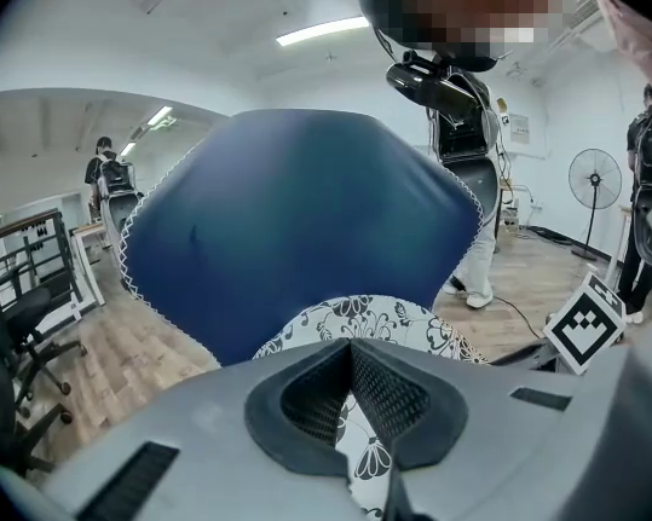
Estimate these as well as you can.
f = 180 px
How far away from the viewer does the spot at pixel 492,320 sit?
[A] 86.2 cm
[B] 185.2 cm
A
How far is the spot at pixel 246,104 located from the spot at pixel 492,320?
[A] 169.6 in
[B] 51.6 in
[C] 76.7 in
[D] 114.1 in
A
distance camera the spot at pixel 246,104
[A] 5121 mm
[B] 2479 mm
B
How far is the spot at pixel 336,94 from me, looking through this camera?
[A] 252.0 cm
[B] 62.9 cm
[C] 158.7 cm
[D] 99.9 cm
A
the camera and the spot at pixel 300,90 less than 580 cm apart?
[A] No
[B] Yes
B
